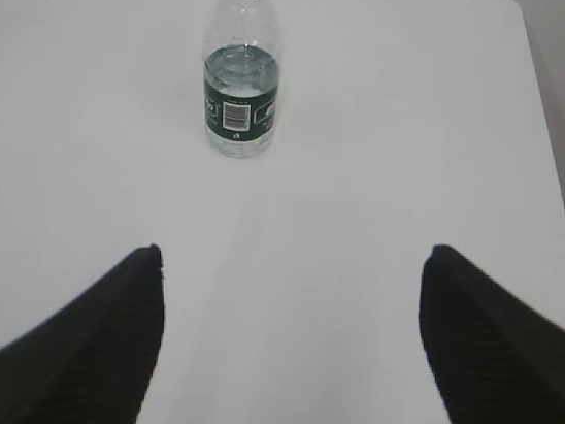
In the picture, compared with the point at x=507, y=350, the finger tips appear higher.
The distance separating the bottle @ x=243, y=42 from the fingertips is 258mm.
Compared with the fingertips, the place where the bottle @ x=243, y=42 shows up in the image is higher.
